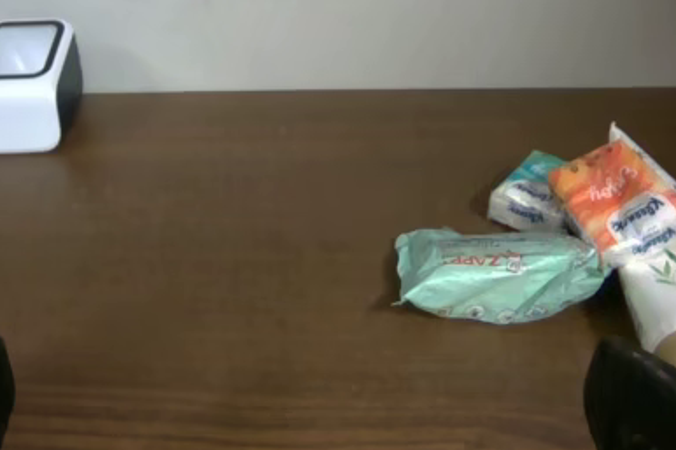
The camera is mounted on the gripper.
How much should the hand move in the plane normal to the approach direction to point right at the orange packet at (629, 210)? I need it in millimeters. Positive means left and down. -193, 90
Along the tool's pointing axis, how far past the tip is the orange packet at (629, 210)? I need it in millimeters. 212
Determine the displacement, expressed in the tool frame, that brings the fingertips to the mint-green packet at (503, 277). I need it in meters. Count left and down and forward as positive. -0.116, 0.118, 0.186
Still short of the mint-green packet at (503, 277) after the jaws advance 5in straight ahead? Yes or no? yes
